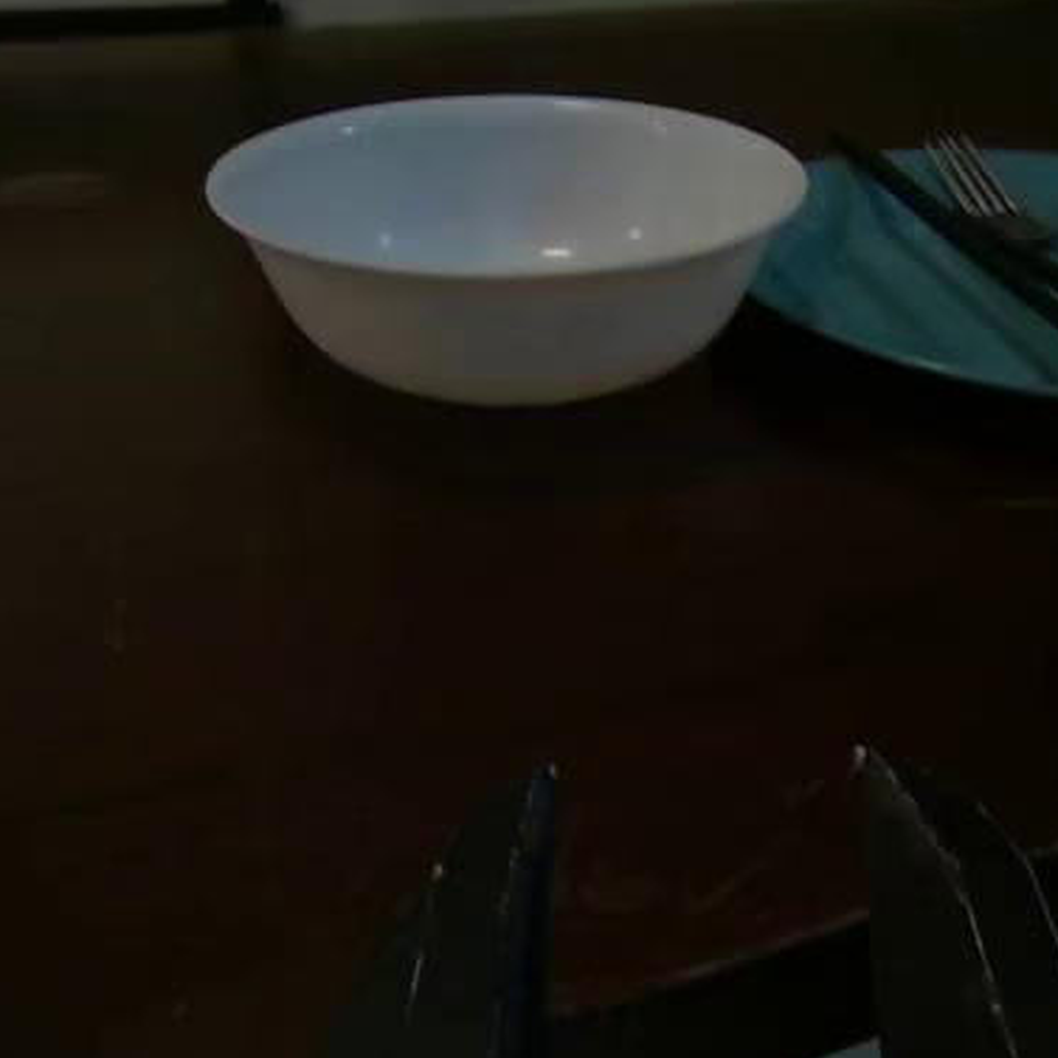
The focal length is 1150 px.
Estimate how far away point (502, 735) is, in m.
0.199
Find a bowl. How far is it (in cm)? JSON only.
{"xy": [476, 249], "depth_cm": 34.2}
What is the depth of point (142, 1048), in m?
0.148
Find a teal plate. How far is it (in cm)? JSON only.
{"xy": [859, 271], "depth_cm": 35.7}
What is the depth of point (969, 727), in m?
0.203
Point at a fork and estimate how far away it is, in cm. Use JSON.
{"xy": [977, 192], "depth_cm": 39.5}
